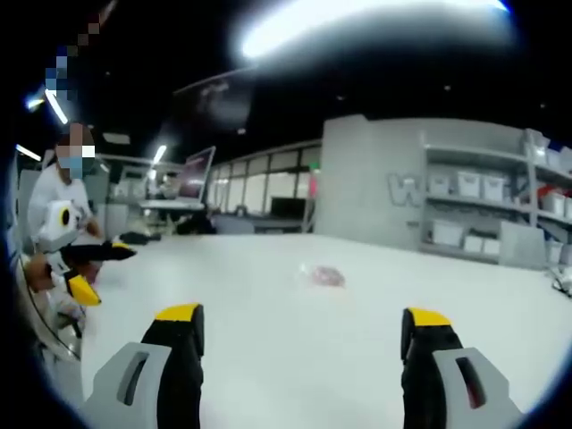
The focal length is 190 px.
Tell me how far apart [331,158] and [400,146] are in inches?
46.03

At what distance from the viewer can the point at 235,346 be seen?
6.56 inches

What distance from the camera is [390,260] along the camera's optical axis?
0.69 metres

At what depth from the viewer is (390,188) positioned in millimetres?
2362

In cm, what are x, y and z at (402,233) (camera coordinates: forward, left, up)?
(222.4, -139.1, -15.7)

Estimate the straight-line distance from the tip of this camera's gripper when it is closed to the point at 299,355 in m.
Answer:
0.10

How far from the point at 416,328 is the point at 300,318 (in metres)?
0.21

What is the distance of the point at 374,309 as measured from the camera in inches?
11.21

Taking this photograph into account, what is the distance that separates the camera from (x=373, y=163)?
2.53 meters

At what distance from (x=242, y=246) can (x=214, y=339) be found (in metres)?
0.54

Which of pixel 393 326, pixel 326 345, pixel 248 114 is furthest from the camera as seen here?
pixel 248 114

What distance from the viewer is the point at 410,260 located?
70.3 cm

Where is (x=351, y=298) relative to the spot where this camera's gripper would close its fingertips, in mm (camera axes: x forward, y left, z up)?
(204, -93, -91)

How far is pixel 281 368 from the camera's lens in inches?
5.66

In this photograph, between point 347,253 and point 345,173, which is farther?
point 345,173

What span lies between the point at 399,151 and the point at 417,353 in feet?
9.34

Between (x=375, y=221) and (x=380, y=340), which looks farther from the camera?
(x=375, y=221)

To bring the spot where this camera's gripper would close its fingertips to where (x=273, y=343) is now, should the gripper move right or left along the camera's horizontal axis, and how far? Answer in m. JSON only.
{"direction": "left", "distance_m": 0.039}

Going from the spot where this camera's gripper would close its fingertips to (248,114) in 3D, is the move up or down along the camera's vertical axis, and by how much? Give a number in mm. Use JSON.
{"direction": "up", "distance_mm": 472}

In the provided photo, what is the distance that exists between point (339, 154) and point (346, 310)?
295.9cm

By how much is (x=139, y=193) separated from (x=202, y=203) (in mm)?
4528

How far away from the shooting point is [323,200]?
304.8 centimetres

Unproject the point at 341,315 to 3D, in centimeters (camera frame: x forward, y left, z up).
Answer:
(26.3, -6.9, -14.6)

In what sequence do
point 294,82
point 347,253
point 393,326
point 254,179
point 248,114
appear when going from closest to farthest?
point 393,326
point 248,114
point 347,253
point 294,82
point 254,179

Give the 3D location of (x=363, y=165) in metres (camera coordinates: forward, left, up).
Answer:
(2.627, -0.988, 0.838)

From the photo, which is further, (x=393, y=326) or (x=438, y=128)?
(x=438, y=128)

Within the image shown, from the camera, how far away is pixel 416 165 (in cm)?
214.0
